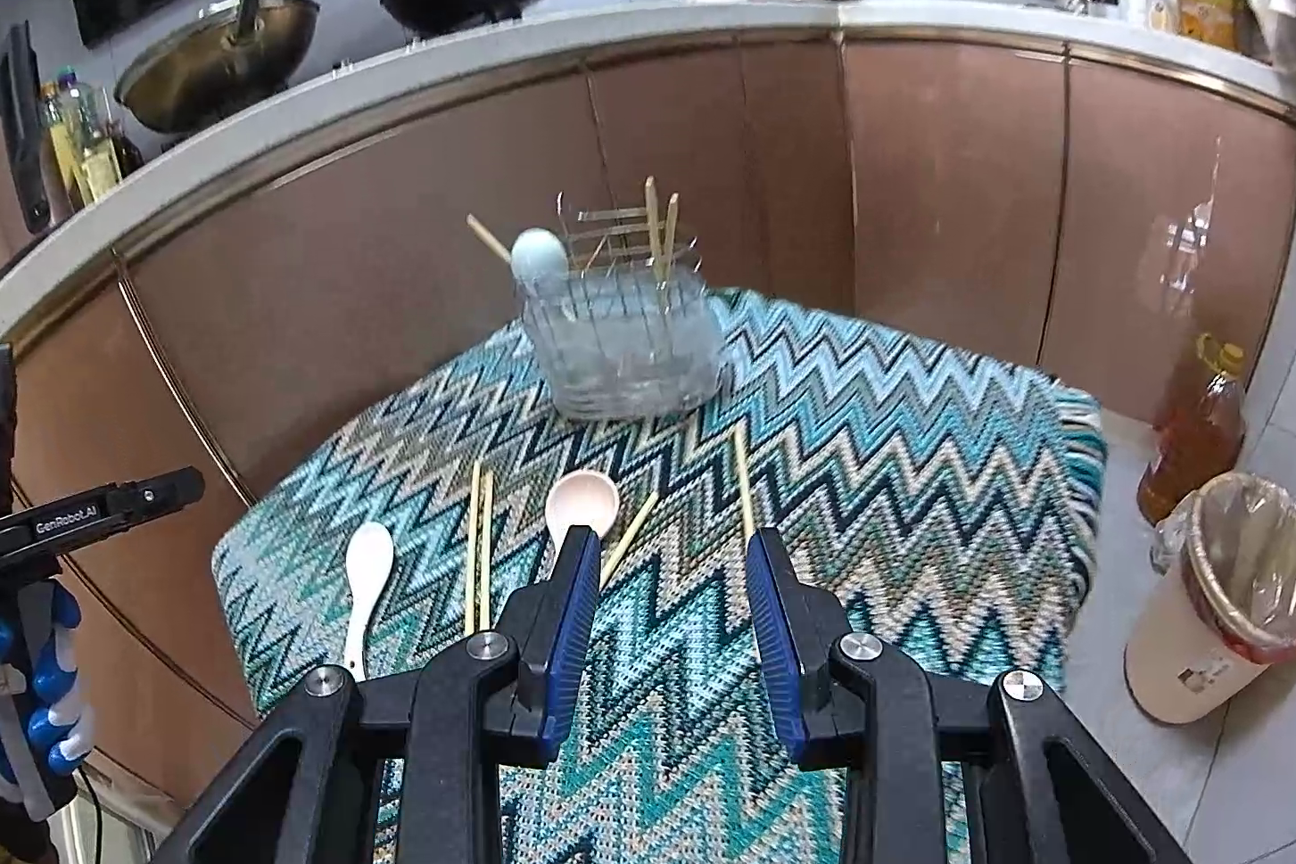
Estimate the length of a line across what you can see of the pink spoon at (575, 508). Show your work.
Physical size ≈ 5.3 cm
Opposite edges: (544, 520), (619, 493)
Apparent size = √((619 - 544)² + (520 - 493)²) = 80 px
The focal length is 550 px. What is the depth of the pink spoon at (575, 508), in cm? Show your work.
Depth = focal length · physical size / apparent size = 550 · 5.3 / 80 = 36.4 cm
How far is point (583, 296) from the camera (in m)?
0.379
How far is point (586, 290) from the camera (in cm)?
37.7
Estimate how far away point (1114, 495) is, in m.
0.776
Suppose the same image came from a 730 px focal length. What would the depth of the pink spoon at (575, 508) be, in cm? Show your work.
Depth = focal length · physical size / apparent size = 730 · 5.3 / 80 = 48.4 cm
